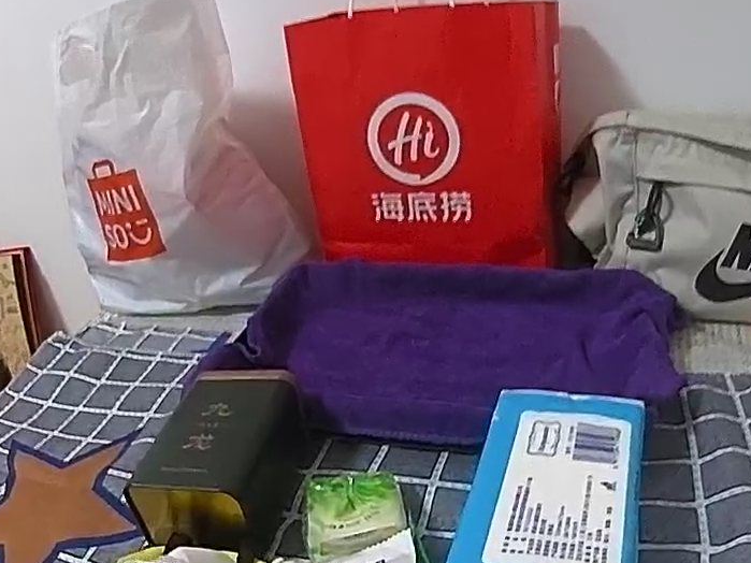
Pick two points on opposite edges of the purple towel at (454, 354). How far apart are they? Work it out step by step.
Physical span ≈ 35.7 cm
Edges: (213, 347), (673, 362)
Apparent span = √((673 − 213)² + (362 − 347)²) = 460 px
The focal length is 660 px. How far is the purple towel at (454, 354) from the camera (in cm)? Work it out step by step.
Distance = focal length × physical span ÷ apparent span = 660 × 35.7 ÷ 460 = 51.2 cm
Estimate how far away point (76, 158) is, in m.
0.539
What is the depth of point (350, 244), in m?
0.638
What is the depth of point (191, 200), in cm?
54.2
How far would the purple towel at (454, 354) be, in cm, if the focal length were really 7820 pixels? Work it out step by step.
Distance = focal length × physical span ÷ apparent span = 7820 × 35.7 ÷ 460 = 606.9 cm
